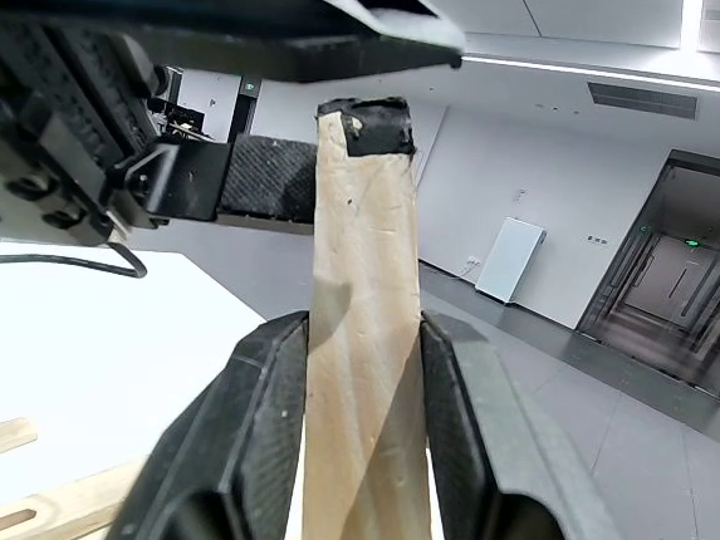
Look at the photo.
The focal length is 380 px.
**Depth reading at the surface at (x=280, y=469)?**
2.7 inches

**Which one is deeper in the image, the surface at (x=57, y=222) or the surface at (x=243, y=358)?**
the surface at (x=57, y=222)

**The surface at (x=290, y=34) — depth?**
2.7 inches

